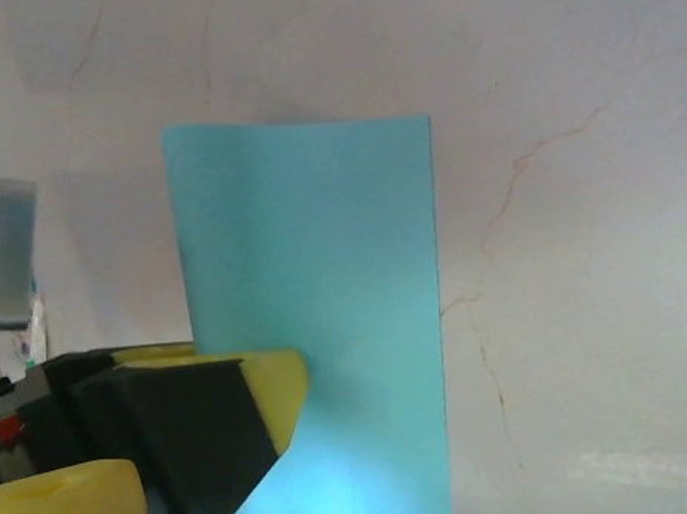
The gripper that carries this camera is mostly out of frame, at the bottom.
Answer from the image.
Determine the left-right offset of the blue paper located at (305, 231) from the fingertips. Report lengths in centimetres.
left by 5.0
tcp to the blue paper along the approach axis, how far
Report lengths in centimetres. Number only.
14.8
